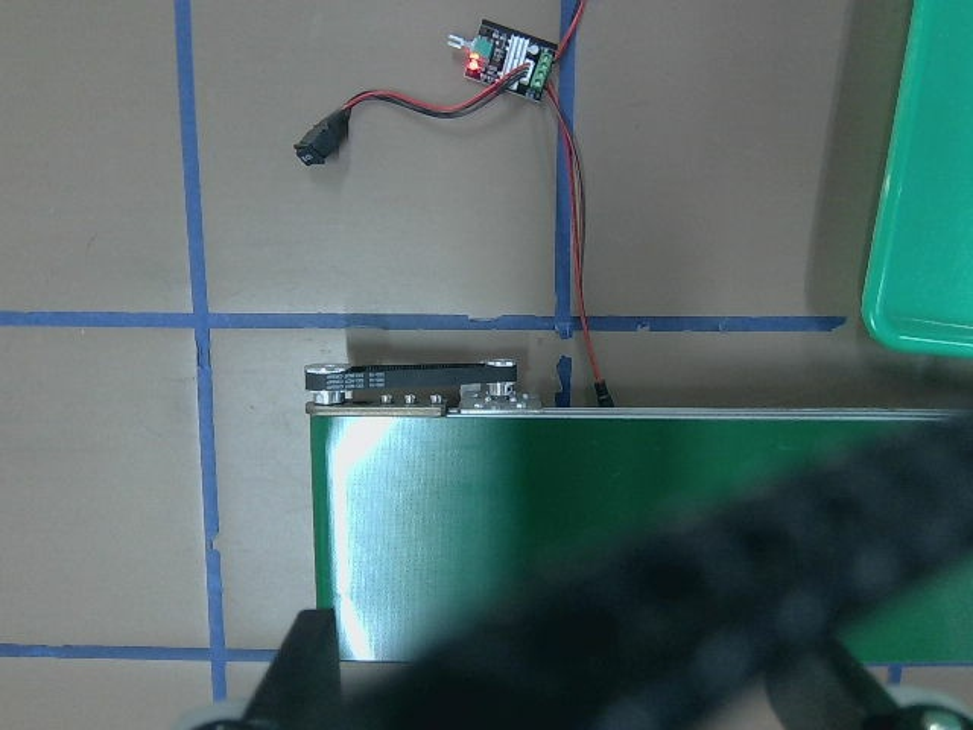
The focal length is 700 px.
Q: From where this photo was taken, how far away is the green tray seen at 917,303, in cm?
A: Somewhere near 45.7 centimeters.
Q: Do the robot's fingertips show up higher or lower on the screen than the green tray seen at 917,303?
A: In the picture, the robot's fingertips appear lower than the green tray seen at 917,303.
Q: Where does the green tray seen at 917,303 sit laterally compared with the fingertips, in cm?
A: Close to 26.2 centimeters right.
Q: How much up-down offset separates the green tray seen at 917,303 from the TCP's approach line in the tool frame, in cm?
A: 6.5 centimeters up in the wrist view.
